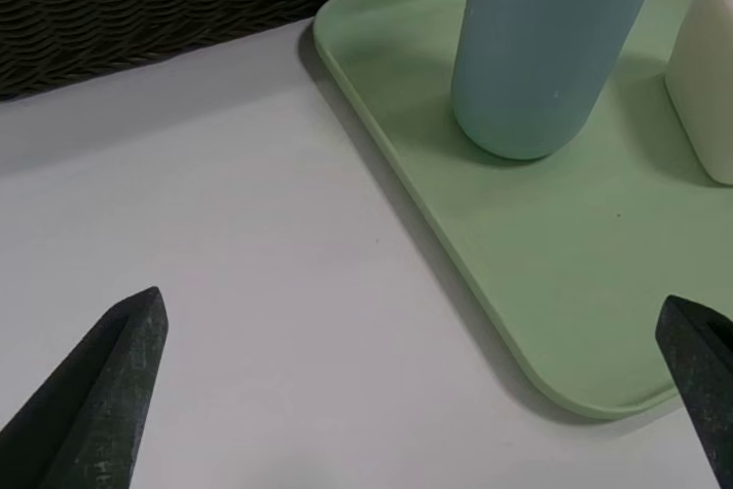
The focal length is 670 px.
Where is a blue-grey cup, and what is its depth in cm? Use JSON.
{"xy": [552, 8], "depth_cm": 24.2}
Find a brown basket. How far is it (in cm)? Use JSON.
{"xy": [32, 24], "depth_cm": 28.6}
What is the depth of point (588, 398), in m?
0.258
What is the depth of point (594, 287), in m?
0.285
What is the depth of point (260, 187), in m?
0.306
